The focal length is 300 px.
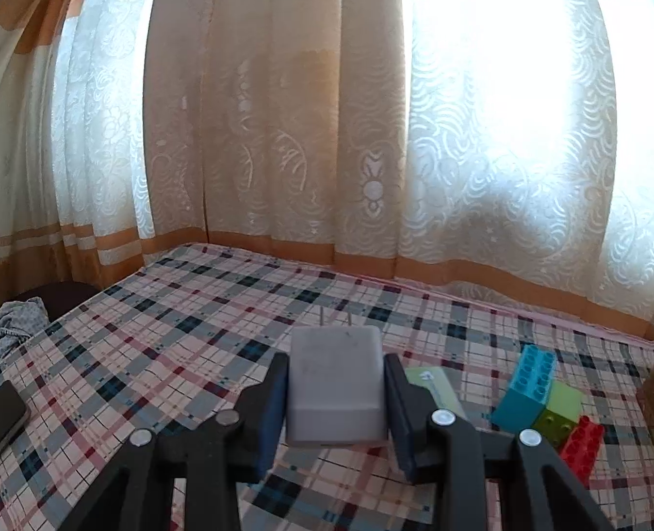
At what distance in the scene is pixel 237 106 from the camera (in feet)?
1.176

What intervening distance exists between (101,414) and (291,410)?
186 millimetres

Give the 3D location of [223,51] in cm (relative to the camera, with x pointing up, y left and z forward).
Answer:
(30.9, 14.8, 32.5)

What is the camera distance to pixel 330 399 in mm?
93

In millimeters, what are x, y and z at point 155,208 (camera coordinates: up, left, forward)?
(105, 302, 454)

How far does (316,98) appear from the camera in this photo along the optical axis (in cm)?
32.3

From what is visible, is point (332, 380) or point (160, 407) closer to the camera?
point (332, 380)

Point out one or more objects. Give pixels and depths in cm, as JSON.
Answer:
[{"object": "charger", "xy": [335, 387], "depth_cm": 9.7}]

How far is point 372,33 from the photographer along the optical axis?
0.819 feet

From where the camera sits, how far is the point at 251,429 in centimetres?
6.9

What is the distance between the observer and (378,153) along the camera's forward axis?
0.314 m

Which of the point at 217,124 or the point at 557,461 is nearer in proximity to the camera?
the point at 557,461

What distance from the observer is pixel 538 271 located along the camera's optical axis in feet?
0.992

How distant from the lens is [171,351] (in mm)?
235

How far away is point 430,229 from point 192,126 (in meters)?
0.380

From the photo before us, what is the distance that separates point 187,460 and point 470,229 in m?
0.373

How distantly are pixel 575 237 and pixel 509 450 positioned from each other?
0.326 m

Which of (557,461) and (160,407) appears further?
(160,407)
